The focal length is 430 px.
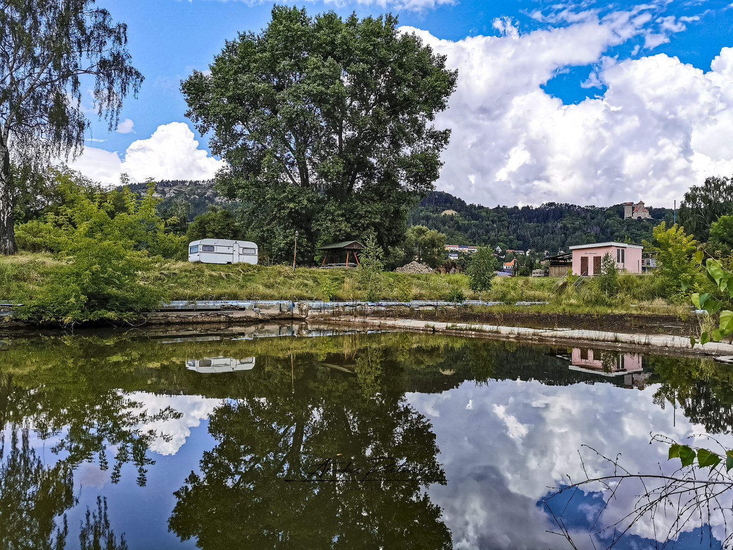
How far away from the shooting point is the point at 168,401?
6.42 m

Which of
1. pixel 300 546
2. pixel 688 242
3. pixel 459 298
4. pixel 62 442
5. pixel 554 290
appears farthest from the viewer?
pixel 554 290

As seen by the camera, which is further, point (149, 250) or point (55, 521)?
point (149, 250)

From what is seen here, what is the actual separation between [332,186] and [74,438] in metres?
28.9

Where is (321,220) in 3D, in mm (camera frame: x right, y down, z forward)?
(-3071, -3773, 29328)

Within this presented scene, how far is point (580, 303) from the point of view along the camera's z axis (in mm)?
20391

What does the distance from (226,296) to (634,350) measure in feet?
53.8

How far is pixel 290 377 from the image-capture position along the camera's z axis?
7.91 meters

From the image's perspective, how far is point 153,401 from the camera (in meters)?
6.37

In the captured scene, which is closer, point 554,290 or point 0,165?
point 0,165

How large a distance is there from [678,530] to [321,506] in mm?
2717

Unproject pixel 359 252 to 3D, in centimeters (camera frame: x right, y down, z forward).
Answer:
(-52, -171, 3216)

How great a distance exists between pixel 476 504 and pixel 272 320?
1604 cm

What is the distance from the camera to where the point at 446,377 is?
7.98 m

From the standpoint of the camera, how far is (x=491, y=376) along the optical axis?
26.5 ft

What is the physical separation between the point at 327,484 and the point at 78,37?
2220 cm

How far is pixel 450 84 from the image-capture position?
32.4 meters

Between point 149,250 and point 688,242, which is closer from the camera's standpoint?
point 688,242

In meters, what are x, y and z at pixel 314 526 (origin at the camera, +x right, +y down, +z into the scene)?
(-0.39, 1.90, 3.22)

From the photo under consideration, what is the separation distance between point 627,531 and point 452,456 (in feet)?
5.37

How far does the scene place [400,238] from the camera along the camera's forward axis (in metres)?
33.9

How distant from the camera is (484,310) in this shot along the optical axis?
61.3 feet

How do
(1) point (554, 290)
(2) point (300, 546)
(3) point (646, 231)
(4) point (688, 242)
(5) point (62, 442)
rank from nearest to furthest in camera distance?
(2) point (300, 546) < (5) point (62, 442) < (4) point (688, 242) < (1) point (554, 290) < (3) point (646, 231)
